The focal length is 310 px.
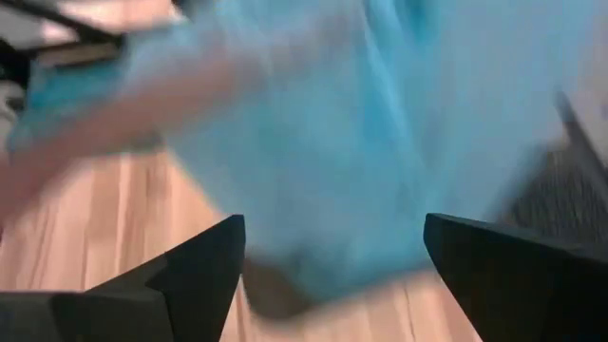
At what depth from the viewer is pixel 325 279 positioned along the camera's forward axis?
1.419 feet

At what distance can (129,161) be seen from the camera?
1.697 ft

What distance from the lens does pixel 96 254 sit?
1.524 ft

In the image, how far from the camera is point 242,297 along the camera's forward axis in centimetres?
43.1

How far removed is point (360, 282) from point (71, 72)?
63.5cm

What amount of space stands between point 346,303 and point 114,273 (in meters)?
0.343

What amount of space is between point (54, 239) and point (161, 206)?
172 millimetres

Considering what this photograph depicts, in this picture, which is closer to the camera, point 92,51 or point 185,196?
point 185,196

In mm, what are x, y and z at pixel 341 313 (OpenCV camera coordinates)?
(49, 193, 417)

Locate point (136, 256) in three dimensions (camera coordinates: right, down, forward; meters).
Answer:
(-0.255, 0.126, 0.460)

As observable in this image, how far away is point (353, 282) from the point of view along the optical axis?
43.0 centimetres

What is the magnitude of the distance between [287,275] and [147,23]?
1.884ft

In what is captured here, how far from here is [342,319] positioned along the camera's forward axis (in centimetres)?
41.5

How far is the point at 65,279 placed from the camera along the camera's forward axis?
45.4cm

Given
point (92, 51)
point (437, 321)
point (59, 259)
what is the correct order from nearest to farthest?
point (437, 321), point (59, 259), point (92, 51)

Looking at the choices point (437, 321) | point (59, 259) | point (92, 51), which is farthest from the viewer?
point (92, 51)

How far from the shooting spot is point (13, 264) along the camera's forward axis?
46.7 centimetres

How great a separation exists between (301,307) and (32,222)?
0.450 metres

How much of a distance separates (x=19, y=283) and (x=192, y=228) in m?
0.267

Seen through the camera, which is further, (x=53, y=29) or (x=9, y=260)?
(x=53, y=29)

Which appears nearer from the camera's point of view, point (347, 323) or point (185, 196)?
point (347, 323)

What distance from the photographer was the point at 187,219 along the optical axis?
0.475 meters

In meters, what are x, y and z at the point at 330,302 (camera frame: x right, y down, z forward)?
(0.034, 0.179, 0.423)
